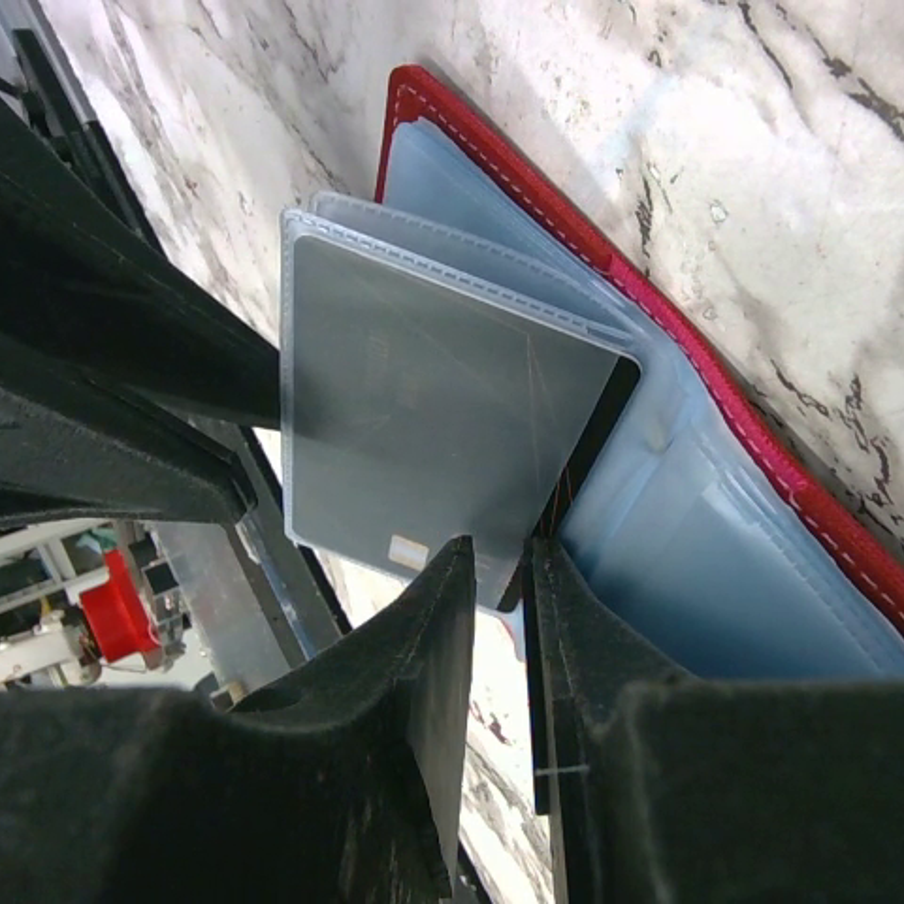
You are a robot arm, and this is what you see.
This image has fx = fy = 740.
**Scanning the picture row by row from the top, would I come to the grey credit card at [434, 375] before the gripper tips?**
yes

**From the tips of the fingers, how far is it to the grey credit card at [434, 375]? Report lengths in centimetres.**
4.5

